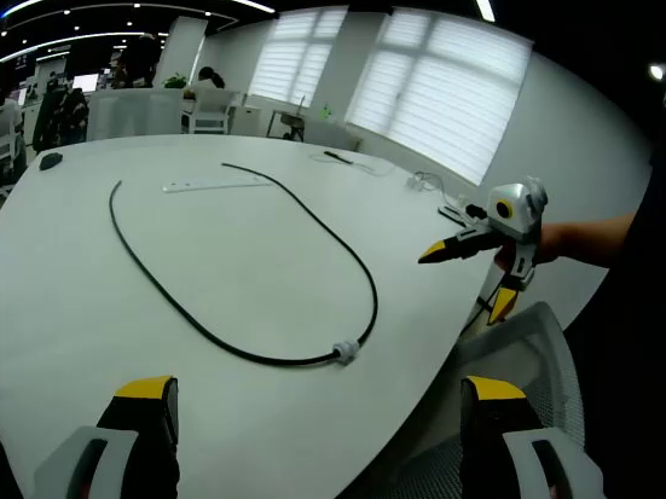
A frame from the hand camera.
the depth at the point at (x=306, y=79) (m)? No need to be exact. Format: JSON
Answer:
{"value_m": 3.20}
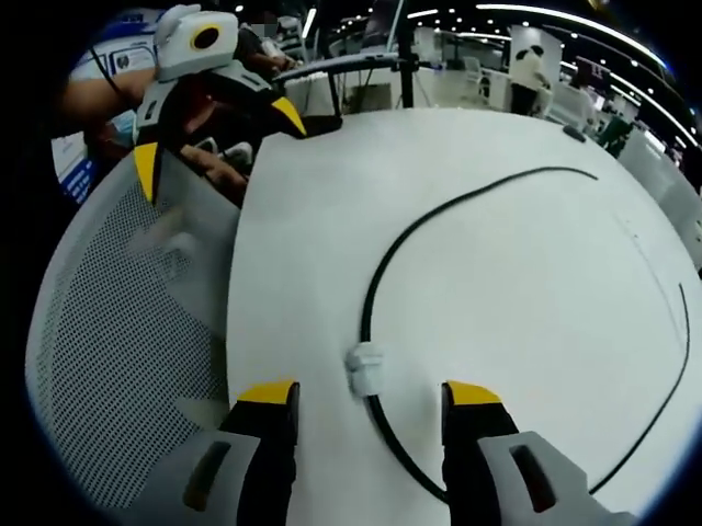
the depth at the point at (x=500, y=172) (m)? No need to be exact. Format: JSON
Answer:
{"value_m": 0.27}
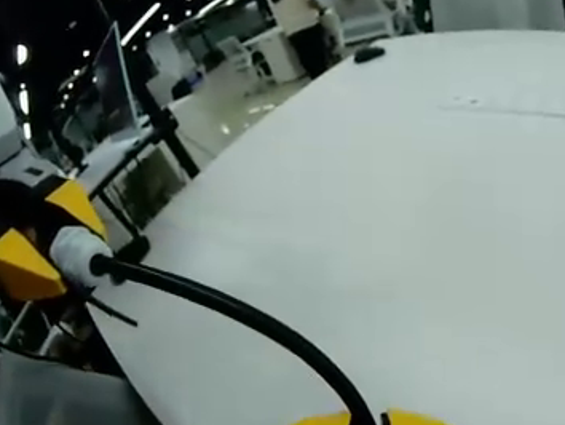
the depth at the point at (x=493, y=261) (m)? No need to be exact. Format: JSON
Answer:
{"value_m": 0.25}
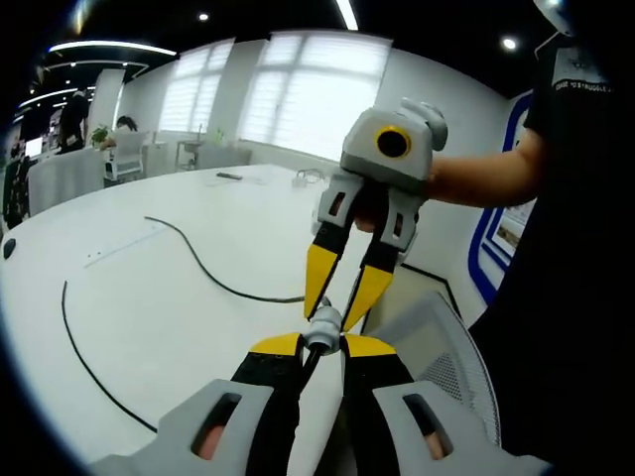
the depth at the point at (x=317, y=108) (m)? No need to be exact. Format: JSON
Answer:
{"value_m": 2.25}
